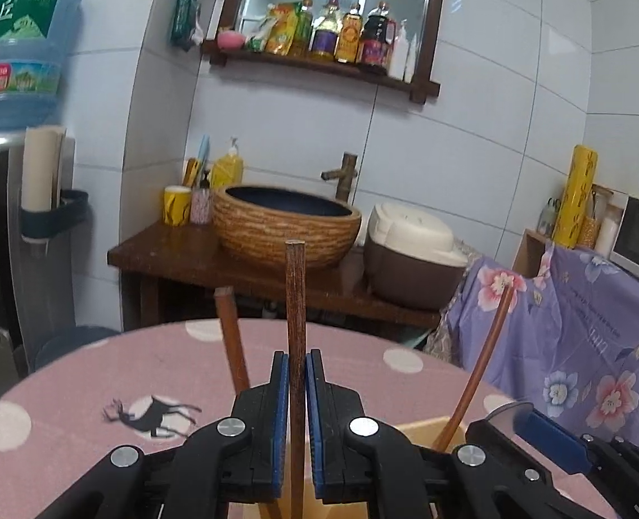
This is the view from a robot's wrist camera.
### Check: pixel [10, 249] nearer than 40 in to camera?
Yes

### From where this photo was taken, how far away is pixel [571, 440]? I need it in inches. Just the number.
4.8

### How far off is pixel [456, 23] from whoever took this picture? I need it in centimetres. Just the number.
93.0

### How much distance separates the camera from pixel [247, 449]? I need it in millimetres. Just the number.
70

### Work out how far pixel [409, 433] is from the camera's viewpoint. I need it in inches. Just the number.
7.6

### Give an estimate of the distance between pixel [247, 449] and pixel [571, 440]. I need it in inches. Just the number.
6.3

